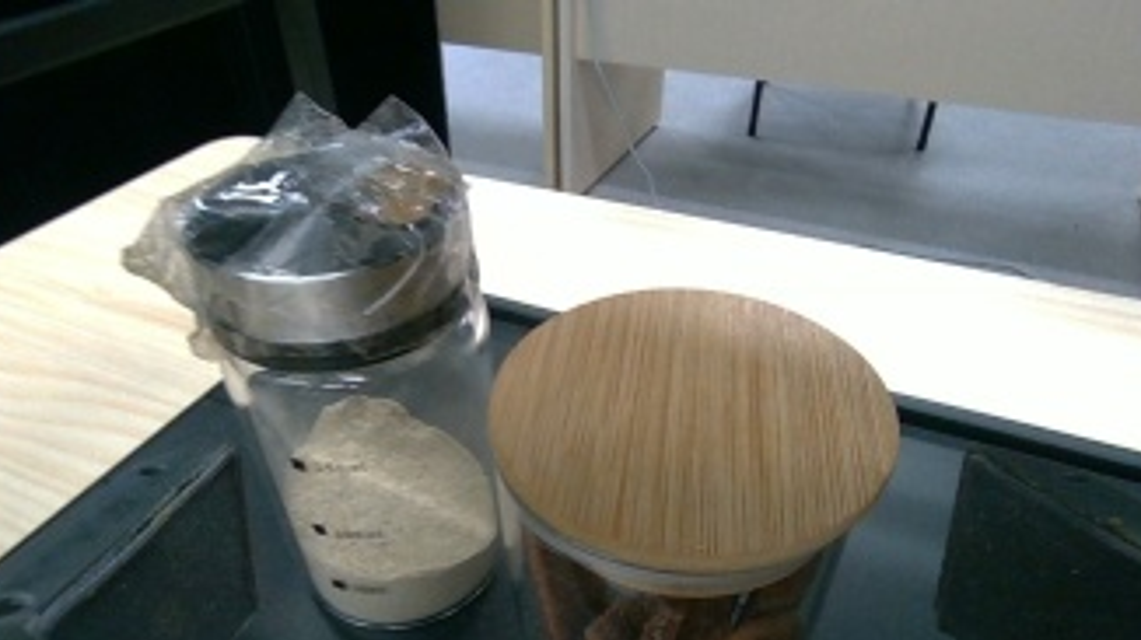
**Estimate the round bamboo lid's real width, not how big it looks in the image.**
0.065m

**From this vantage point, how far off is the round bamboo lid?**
0.127m

